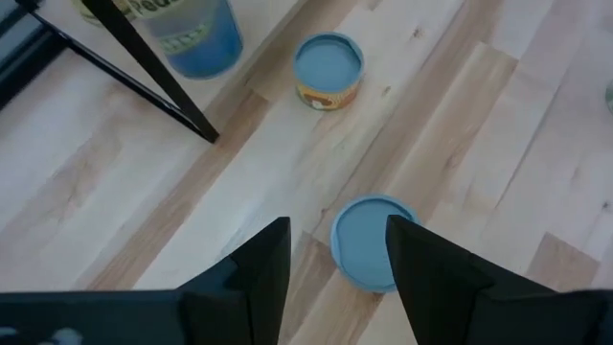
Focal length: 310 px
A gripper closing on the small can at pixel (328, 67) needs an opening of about 6.1 cm.
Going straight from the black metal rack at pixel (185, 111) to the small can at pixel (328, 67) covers 13.1 cm.
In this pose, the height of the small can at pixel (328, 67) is 3.2 cm.
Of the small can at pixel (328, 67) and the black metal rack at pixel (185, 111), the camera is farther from the small can.
